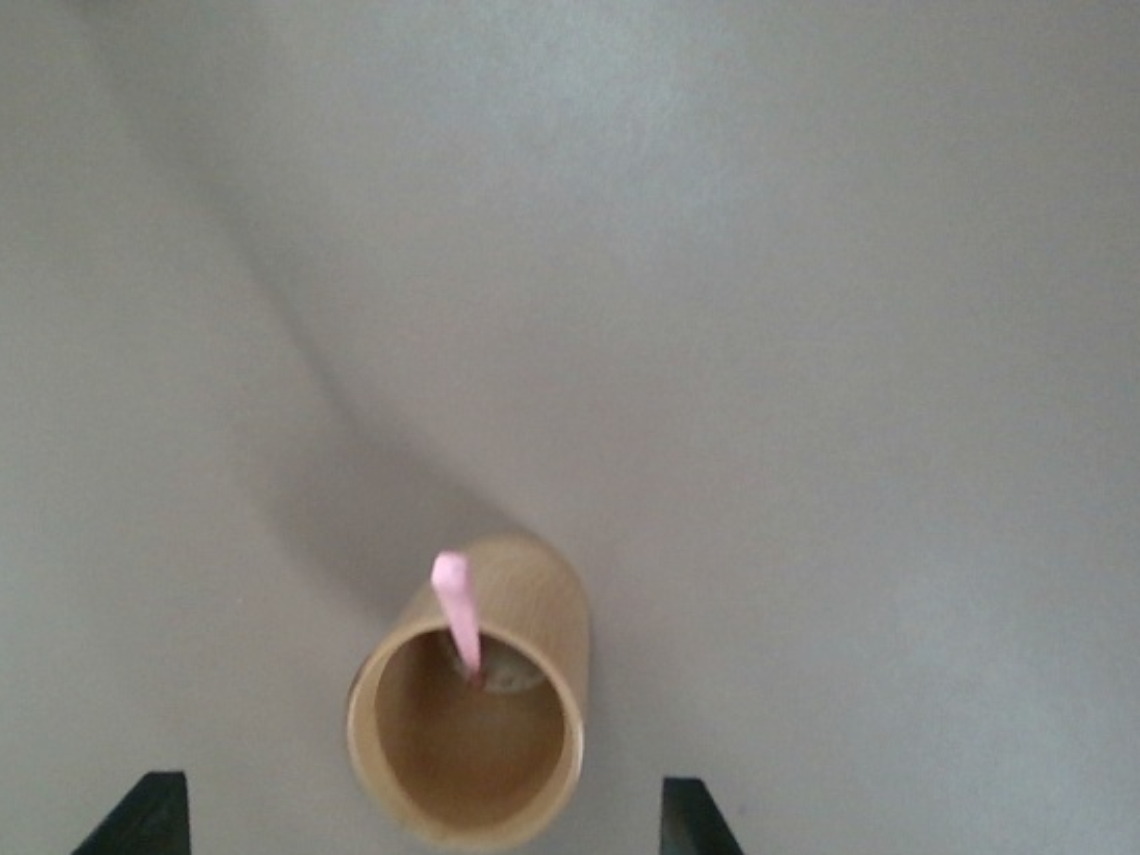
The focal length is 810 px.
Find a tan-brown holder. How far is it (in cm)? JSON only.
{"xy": [473, 768], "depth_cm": 30.9}
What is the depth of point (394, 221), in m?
0.356
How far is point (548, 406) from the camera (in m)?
0.363
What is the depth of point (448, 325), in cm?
36.2
